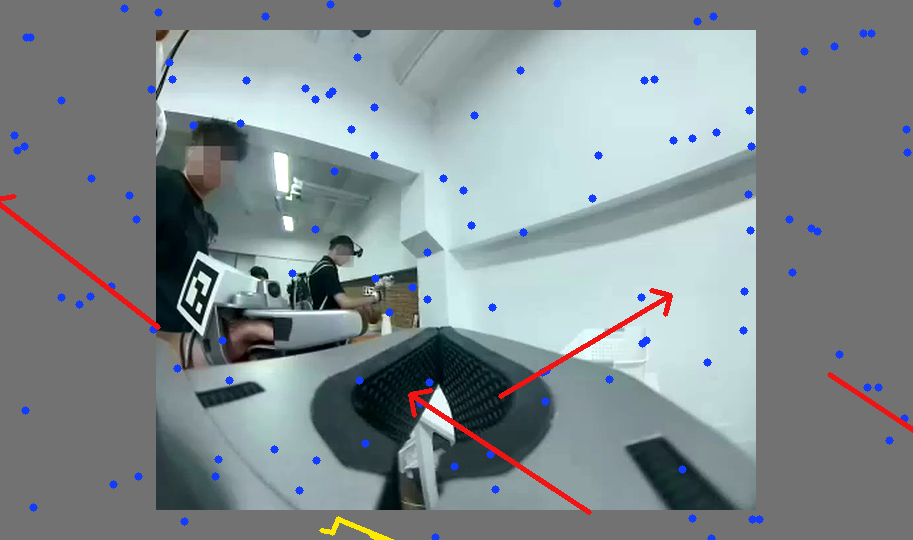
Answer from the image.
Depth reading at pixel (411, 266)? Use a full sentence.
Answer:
The estimated depth of pixel (411, 266) from the camera is 1.98 metres.
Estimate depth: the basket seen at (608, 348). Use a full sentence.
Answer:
In camera coordinates, the basket seen at (608, 348) has a depth of 0.70 metres.
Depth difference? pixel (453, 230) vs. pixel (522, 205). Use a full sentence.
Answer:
Measured from the camera, pixel (453, 230) sits behind pixel (522, 205) by 0.43 metres.
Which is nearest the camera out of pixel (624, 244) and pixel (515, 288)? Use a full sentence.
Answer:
When pixel (624, 244) and pixel (515, 288) are compared by distance to the camera, the closer is pixel (624, 244).
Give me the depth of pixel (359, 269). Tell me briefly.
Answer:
The distance between the lens and pixel (359, 269) is 3.31 metres.
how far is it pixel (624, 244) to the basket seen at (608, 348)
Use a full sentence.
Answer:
The straight-line distance between pixel (624, 244) and the basket seen at (608, 348) is 0.45 metres.
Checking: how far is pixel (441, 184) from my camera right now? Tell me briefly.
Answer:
Pixel (441, 184) sits 1.50 metres from the camera.
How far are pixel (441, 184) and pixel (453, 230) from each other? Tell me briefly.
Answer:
Straight-line distance, pixel (441, 184) to pixel (453, 230): 0.43 metres.
